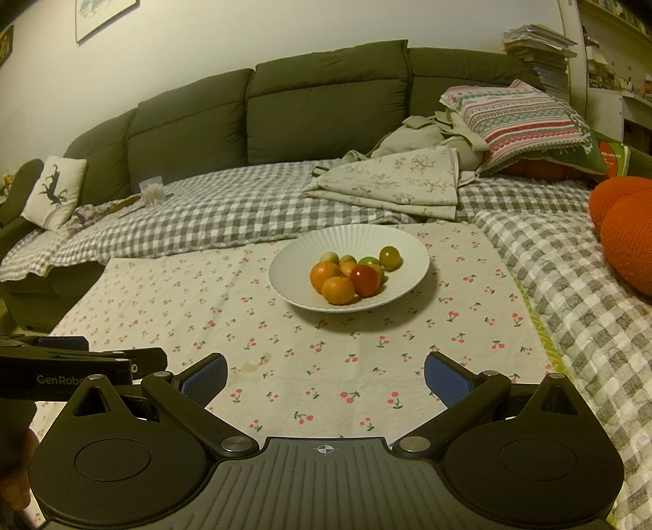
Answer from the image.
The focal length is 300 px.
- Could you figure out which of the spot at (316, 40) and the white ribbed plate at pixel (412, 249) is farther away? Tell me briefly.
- The spot at (316, 40) is the more distant one.
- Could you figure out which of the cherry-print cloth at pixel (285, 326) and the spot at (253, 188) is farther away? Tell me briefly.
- The spot at (253, 188) is the more distant one.
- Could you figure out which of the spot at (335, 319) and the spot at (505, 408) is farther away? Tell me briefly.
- The spot at (335, 319) is the more distant one.
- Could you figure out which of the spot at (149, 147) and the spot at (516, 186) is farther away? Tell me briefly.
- The spot at (149, 147) is the more distant one.
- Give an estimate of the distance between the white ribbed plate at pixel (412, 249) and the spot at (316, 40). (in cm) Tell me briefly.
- Just about 111.4 centimetres.
